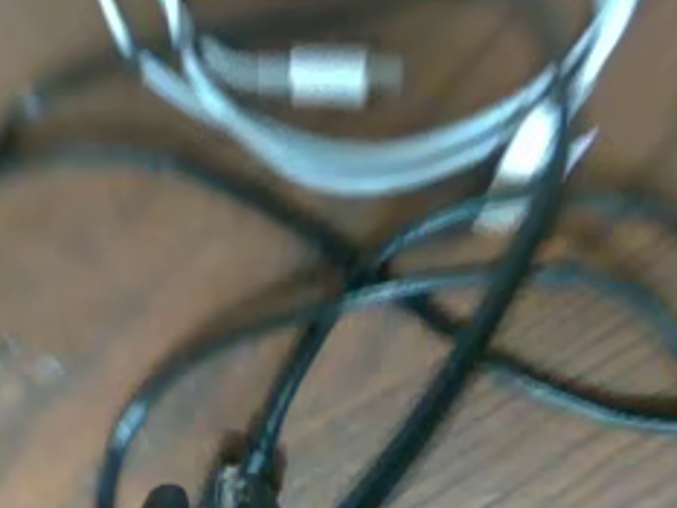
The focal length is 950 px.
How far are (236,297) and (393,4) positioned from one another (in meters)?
0.075

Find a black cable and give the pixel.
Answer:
(283,387)

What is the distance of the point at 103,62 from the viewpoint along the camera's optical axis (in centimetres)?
22.4

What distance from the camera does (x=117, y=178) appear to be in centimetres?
22.1

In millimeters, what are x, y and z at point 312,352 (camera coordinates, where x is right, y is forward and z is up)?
(-7, 212, -22)

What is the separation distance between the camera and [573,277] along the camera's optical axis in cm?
20.7

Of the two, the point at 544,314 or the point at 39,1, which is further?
the point at 39,1

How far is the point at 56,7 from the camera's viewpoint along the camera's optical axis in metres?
0.227

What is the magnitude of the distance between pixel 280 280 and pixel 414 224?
3.2 cm

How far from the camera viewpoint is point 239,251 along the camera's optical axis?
0.710 feet

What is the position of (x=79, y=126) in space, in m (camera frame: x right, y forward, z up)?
(-0.063, 0.223, 0.031)

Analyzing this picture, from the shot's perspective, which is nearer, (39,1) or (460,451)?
(460,451)

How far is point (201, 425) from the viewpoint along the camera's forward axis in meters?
0.214

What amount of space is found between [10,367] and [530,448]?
12.0 cm

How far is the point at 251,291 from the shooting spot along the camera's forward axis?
0.215 metres

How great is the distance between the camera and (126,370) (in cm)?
21.7

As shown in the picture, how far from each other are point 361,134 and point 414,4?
0.032 meters
